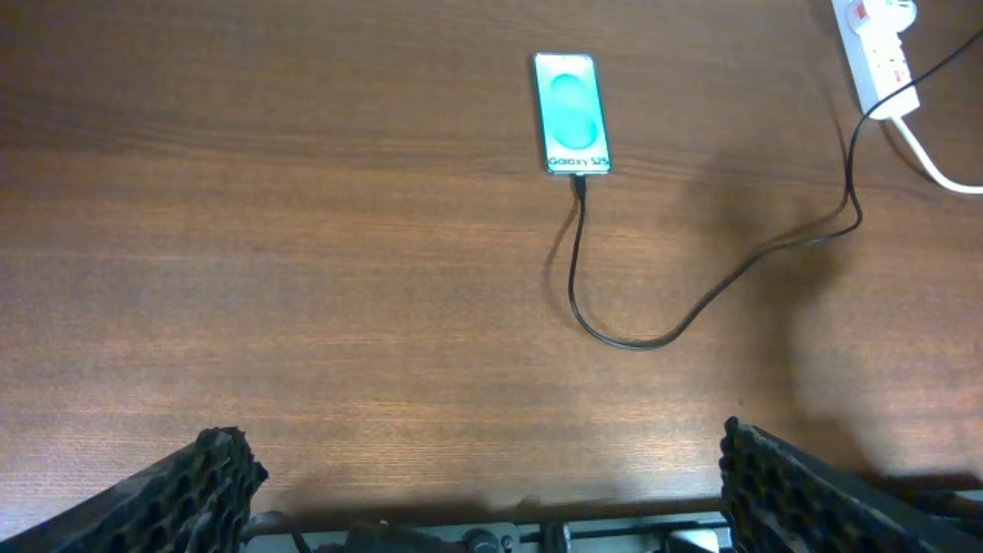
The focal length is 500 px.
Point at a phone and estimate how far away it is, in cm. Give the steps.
Location: (572, 114)
Edge pixels: (541, 116), (601, 109)
Size in pixels = √((601 − 541)² + (116 − 109)²) = 60 px
True size ≈ 6.8 cm
Distance from the camera = focal length × true size / size in pixels = 500 × 6.8 / 60 = 56.7 cm
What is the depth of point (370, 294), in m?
0.447
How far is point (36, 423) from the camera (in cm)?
37.5
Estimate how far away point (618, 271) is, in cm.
49.6
